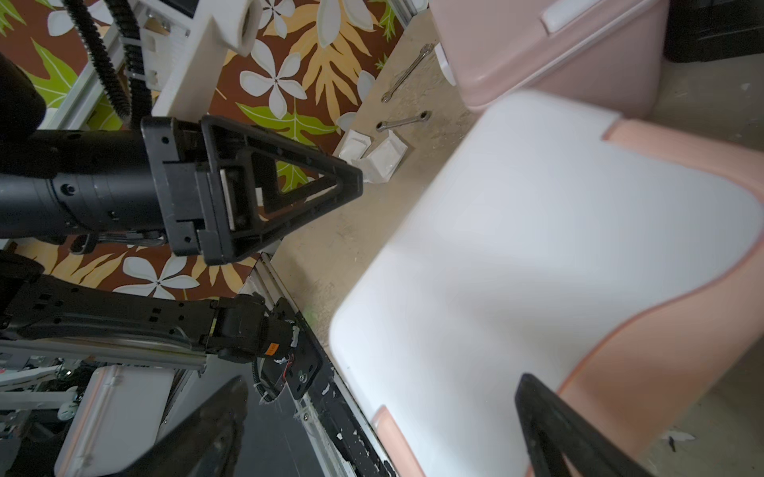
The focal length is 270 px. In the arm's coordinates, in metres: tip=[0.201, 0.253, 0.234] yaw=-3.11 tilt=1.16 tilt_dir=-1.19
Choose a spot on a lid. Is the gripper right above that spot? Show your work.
Lid: pixel (499, 38)
Going straight down, the gripper lands at: (461, 401)
Offset right in the picture ~ 0.080 m
Offset up in the picture ~ 0.248 m
Picture right, in the arm's axes = (cos(yaw), sin(yaw)) = (cos(-3.11), sin(-3.11)) = (-1.000, -0.032)
Picture up, in the arm's axes = (-sin(yaw), cos(yaw)) = (0.032, -1.000)
Move = offset right * picture right + offset up * picture up = 0.080 * (-1.000, -0.032) + 0.248 * (0.032, -1.000) = (-0.072, -0.251) m
Goal = tip + move = (0.201, 0.253) + (-0.072, -0.251) = (0.129, 0.002) m
Distance to move = sqrt((-0.072)**2 + (-0.251)**2) = 0.261 m
Lined up (within 0.02 m)? 0.261 >= 0.02, so no
